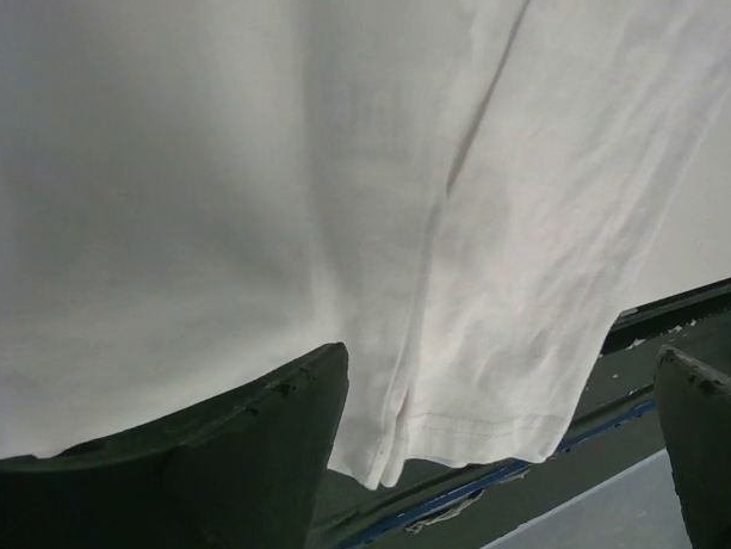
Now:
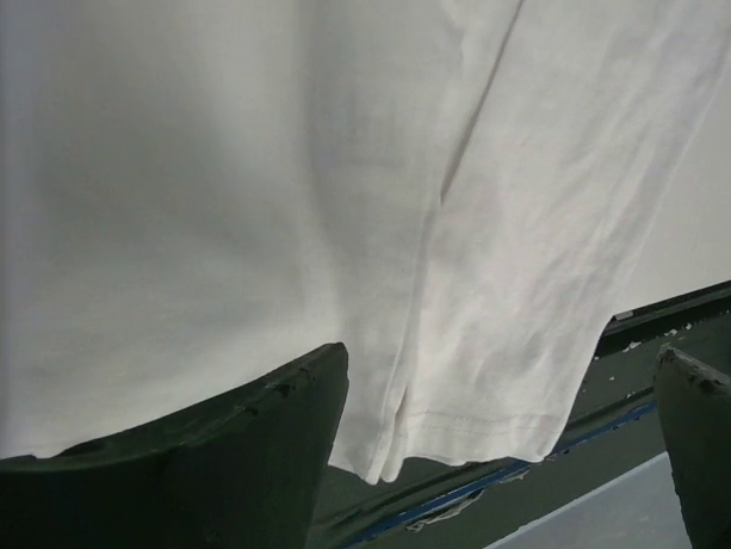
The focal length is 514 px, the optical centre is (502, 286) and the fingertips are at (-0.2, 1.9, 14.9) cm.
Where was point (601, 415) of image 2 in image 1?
[603, 413]
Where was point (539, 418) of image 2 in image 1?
[542, 418]
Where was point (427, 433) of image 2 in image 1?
[428, 435]
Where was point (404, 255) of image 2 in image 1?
[407, 253]
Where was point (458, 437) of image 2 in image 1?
[460, 439]
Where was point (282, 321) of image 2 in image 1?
[278, 322]
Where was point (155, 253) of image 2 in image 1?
[149, 256]
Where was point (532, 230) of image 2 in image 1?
[540, 226]
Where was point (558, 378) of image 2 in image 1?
[563, 378]
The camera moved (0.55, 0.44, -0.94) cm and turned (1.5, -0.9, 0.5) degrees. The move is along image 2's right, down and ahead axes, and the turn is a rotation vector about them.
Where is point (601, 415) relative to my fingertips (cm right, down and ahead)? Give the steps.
Match in image 1: (603, 413)
Lens distortion: small
Without the rotation = (603, 413) rotated by (-1.5, 0.9, -0.5) degrees = (613, 427)
Disparity in x = 613 - 601 = 12 px
Pixels from centre = 613 - 502 = 111 px
Depth = (focal length * move right - pixels from centre * move ahead) / disparity = (514 * 0.55 - 111 * (-0.94)) / 12 = (282.7 - (-104.34)) / 12 = 387.04 / 12 = 32.3 cm
Right of the camera = (x - centre x) * depth / focal length = (601 - 502) * 32.3 / 514 = 6.2 cm
Down from the camera = (y - centre y) * depth / focal length = (415 - 286) * 32.3 / 514 = 8.1 cm
Offset = (right, down, depth) - fingertips = (6.2, 8.1, 32.3) - (-0.2, 1.9, 14.9) = (6.4, 6.2, 17.4) cm
Would closing now pinch that exact spot? no
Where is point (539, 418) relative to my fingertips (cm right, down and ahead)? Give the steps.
Match in image 1: (542, 418)
Lens distortion: small
Without the rotation = (542, 418) rotated by (-1.5, 0.9, -0.5) degrees = (552, 432)
Disparity in y = 432 - 418 = 14 px
Pixels from centre = 432 - 286 = 146 px
Depth = (focal length * move down - pixels from centre * move ahead) / disparity = (514 * 0.44 - 146 * (-0.94)) / 14 = (226.16 - (-137.24)) / 14 = 363.4 / 14 = 26.0 cm
Right of the camera = (x - centre x) * depth / focal length = (539 - 502) * 26.0 / 514 = 1.9 cm
Down from the camera = (y - centre y) * depth / focal length = (418 - 286) * 26.0 / 514 = 6.7 cm
Offset = (right, down, depth) - fingertips = (1.9, 6.7, 26.0) - (-0.2, 1.9, 14.9) = (2.1, 4.8, 11.1) cm
Would closing now pinch that exact spot? no
